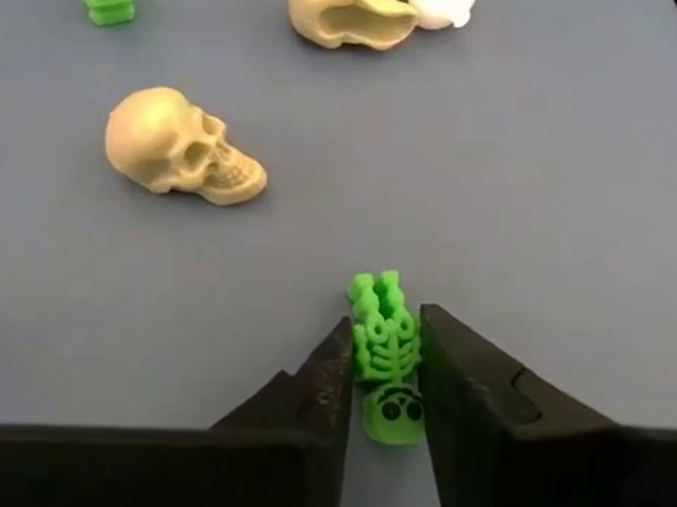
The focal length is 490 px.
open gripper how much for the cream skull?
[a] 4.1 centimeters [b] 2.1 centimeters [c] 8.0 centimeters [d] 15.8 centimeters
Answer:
b
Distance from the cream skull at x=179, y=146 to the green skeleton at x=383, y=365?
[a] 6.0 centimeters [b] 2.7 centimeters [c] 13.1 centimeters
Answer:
a
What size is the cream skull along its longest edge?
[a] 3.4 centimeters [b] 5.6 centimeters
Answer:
a
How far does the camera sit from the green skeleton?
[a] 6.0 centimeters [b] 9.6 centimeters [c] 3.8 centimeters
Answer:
b
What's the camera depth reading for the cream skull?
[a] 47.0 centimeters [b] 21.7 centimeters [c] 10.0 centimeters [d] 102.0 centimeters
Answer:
c
